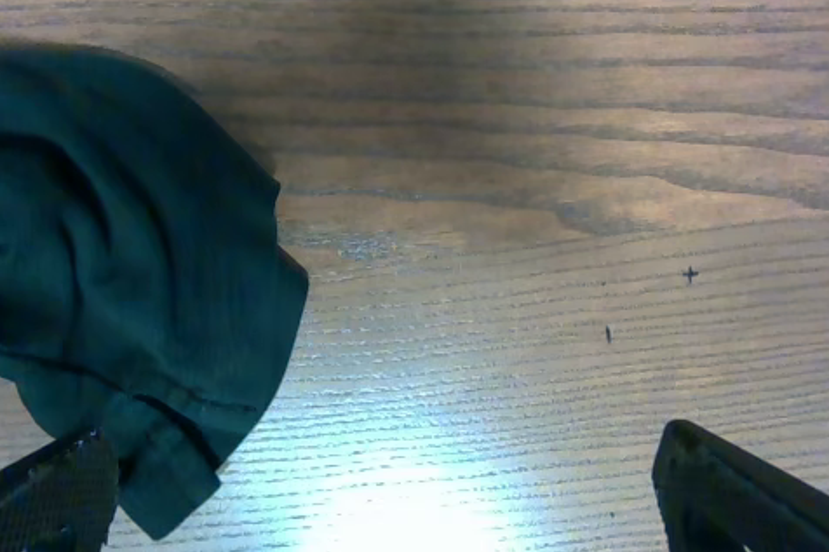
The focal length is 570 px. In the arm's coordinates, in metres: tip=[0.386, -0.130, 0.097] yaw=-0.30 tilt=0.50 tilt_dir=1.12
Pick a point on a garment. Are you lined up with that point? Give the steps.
Garment: pixel (46, 223)
Spot straight below the gripper: (346, 360)
Offset right in the image ≈ -0.091 m
Offset up in the image ≈ 0.044 m
Image right, in the arm's axes = (cos(yaw), sin(yaw)) = (cos(-0.30), sin(-0.30)) = (0.955, -0.296)
Image up, in the arm's axes = (-sin(yaw), cos(yaw)) = (0.296, 0.955)
Move = offset right × image right + offset up × image up = -0.091 × (0.955, -0.296) + 0.044 × (0.296, 0.955) = (-0.074, 0.069) m
Goal = tip + move = (0.386, -0.130) + (-0.074, 0.069) = (0.312, -0.061) m
Length of the move = √((-0.074)² + 0.069²) = 0.101 m
Lined up (within 0.02 m)? 0.101 ≥ 0.02, so no
